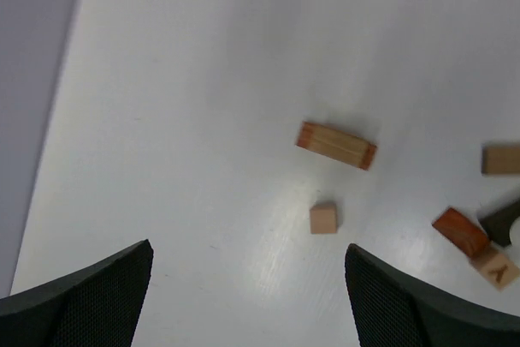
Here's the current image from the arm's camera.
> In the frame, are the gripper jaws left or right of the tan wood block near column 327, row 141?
Left.
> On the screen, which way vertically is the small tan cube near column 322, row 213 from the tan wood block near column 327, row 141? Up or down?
Down.
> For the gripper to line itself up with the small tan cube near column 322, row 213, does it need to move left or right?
Right.
